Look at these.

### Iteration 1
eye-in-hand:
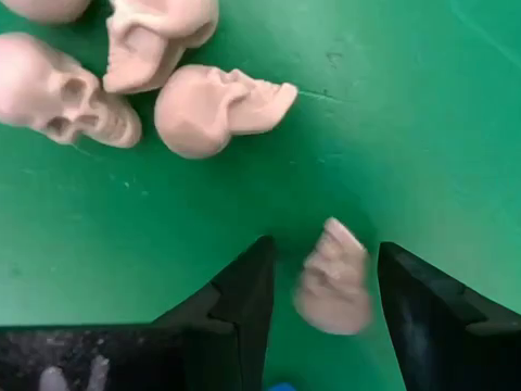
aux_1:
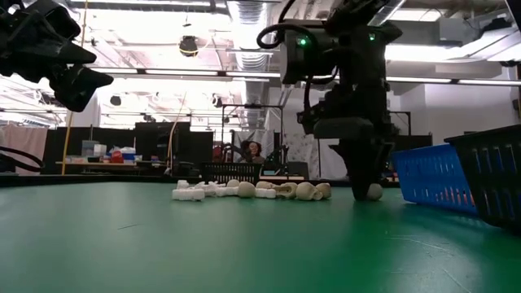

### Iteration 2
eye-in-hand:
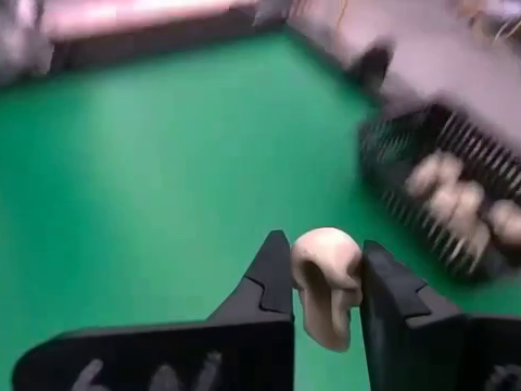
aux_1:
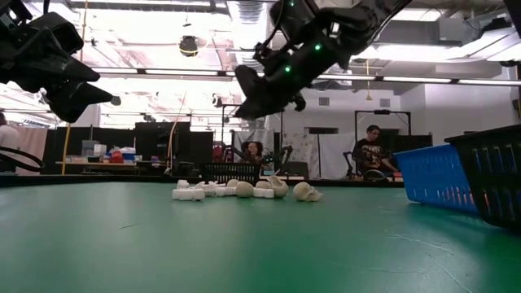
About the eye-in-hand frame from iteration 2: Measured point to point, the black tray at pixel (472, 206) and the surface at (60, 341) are 294 millimeters apart.
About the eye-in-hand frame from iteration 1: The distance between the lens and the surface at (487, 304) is 63 millimeters.
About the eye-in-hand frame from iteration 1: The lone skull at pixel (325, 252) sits 104 millimeters from the camera.
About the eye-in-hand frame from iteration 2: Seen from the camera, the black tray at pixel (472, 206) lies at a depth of 263 millimeters.
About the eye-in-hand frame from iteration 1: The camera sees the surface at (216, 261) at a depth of 111 millimeters.
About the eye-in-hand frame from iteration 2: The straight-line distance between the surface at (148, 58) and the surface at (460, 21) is 2894 millimeters.
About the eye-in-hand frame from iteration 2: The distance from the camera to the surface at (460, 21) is 2504 millimeters.
